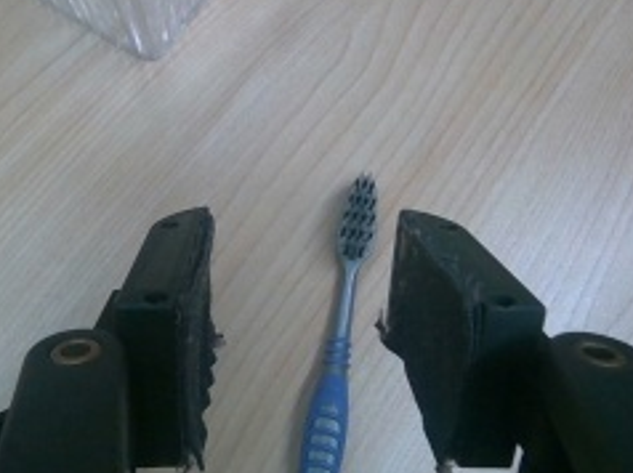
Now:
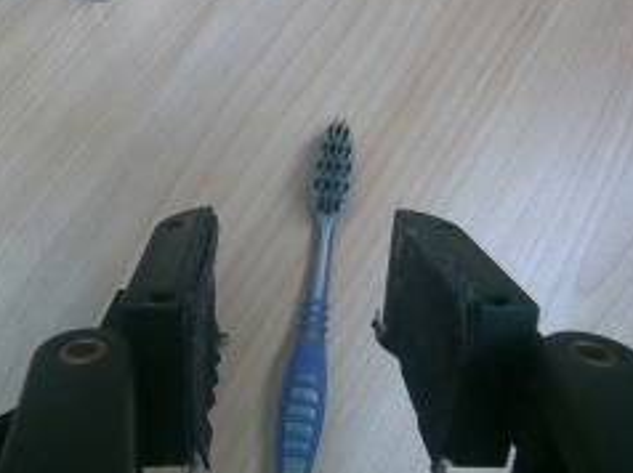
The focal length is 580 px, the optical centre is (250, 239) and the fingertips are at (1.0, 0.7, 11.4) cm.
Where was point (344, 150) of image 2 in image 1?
[369, 202]
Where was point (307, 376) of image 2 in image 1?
[330, 407]
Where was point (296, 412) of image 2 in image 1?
[319, 441]
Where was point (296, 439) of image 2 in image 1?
[318, 467]
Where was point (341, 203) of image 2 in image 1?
[365, 250]
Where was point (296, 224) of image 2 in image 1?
[323, 268]
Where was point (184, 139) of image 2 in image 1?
[223, 186]
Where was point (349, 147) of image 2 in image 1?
[374, 199]
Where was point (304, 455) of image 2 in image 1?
out of view
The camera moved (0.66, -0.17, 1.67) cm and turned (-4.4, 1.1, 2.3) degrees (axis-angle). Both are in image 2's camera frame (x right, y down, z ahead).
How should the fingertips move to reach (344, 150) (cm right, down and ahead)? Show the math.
In image 1: (369, 202)
Lens distortion: small
With the camera's turn undone = (369, 202) rotated by (4.4, -1.1, -2.3) degrees = (356, 153)
Shift in x = 356 - 344 = 12 px
Pixels from centre = 356 - 250 = 106 px
Depth = (focal length × move right - pixels from centre × move ahead) / shift = (580 × 0.66 - 106 × 1.67) / 12 = (382.8 - 177.02) / 12 = 205.78 / 12 = 17.1 cm
Right of the camera = (x - centre x) × depth / focal length = (344 - 250) × 17.1 / 580 = 2.8 cm
Down from the camera = (y - centre y) × depth / focal length = (150 - 239) × 17.1 / 580 = -2.6 cm
From the fingertips = (right, down, depth) - fingertips = (2.8, -2.6, 17.1) - (1.0, 0.7, 11.4) = (1.8, -3.3, 5.7) cm
Between the fingers? no
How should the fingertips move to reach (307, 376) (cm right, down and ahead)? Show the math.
In image 1: (330, 407)
Lens distortion: small, but the point shifts too little to triangulate reliably
Depth ≈ 16.3 cm
Right of the camera = (x - centre x) × depth / focal length = (307 - 250) × 16.3 / 580 = 1.6 cm
Down from the camera = (y - centre y) × depth / focal length = (376 - 239) × 16.3 / 580 = 3.9 cm
From the fingertips = (right, down, depth) - fingertips = (1.6, 3.9, 16.3) - (1.0, 0.7, 11.4) = (0.6, 3.2, 4.9) cm
Between the fingers? no
